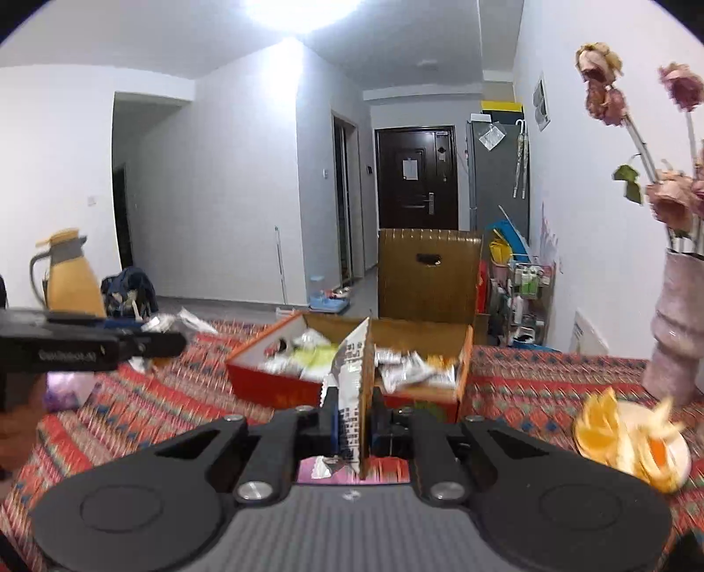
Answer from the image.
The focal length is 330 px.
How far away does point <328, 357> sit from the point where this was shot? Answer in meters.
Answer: 0.52 m
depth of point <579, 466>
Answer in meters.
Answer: 0.05 m
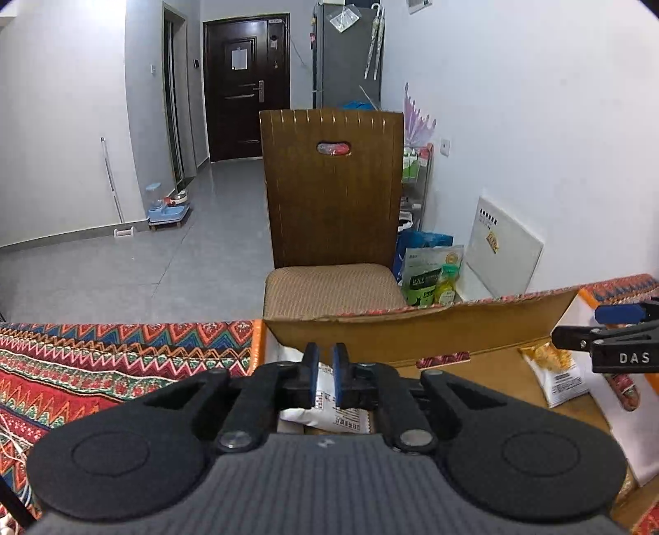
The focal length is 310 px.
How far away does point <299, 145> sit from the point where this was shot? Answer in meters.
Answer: 0.75 m
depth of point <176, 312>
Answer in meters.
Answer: 1.41 m
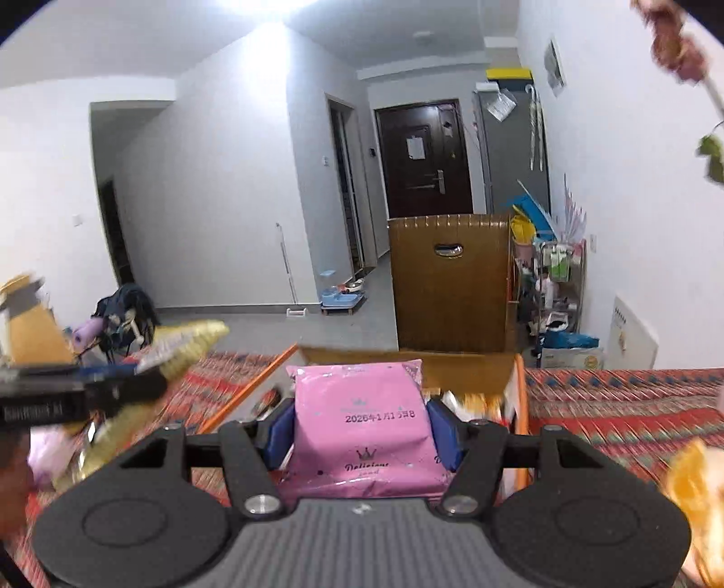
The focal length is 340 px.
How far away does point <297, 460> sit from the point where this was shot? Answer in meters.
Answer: 0.11 m
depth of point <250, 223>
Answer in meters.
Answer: 2.74 m
